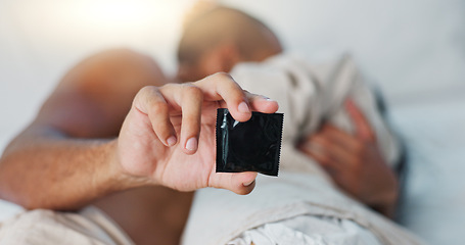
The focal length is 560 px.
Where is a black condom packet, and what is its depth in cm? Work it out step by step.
Pixel: (248, 143)
Endpoints: (217, 144), (280, 142)
Size in pixels = sqrt((280 - 217)^2 + (144 - 142)^2) = 63 px
True size: about 5.5 cm
Distance from the camera = focal length * true size / size in pixels = 560 * 5.5 / 63 = 48.9 cm
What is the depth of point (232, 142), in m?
0.49
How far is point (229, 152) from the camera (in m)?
0.49
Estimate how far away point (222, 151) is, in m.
0.49
